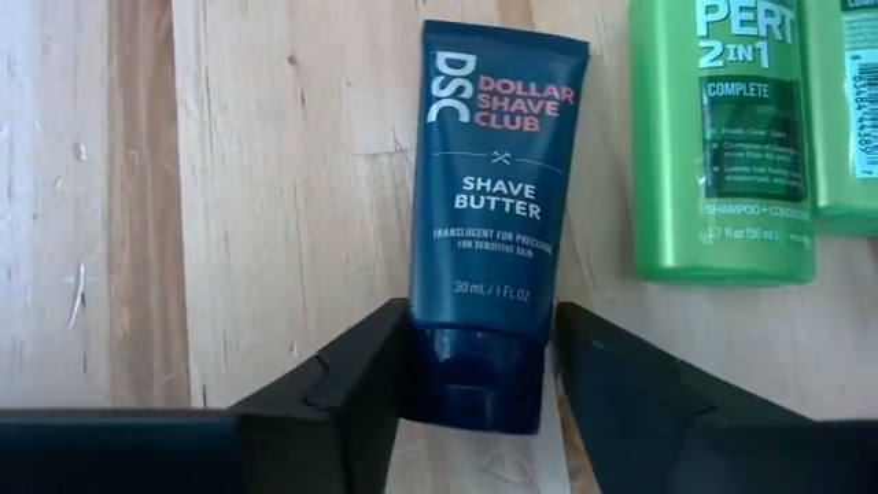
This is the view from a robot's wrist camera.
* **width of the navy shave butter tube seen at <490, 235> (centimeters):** 3
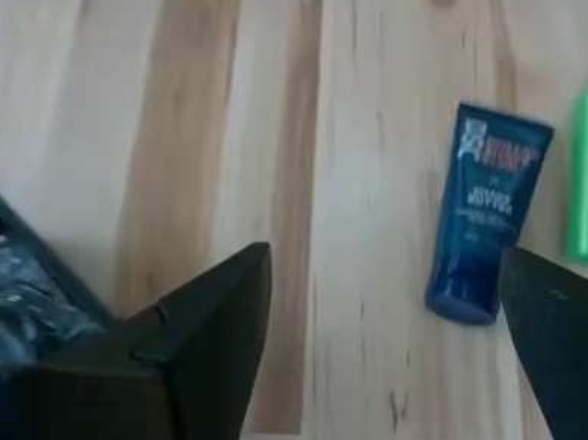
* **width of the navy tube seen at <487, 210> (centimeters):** 3
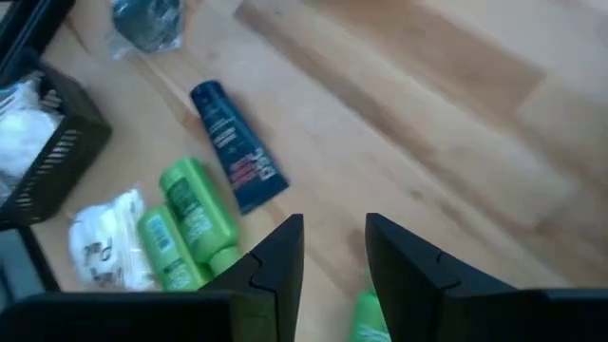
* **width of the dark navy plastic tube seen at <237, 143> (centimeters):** 3
